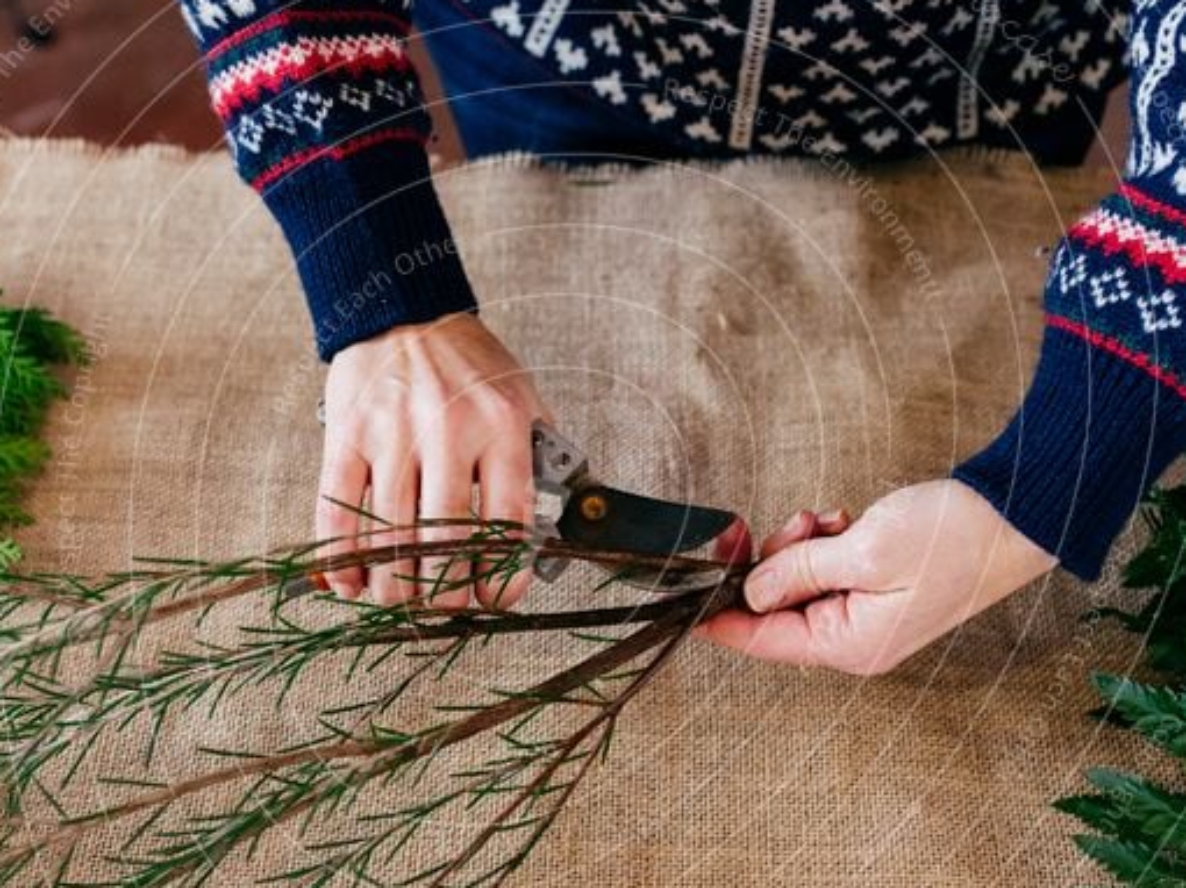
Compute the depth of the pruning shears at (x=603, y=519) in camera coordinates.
921 mm.
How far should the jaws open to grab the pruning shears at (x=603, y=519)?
48 mm.
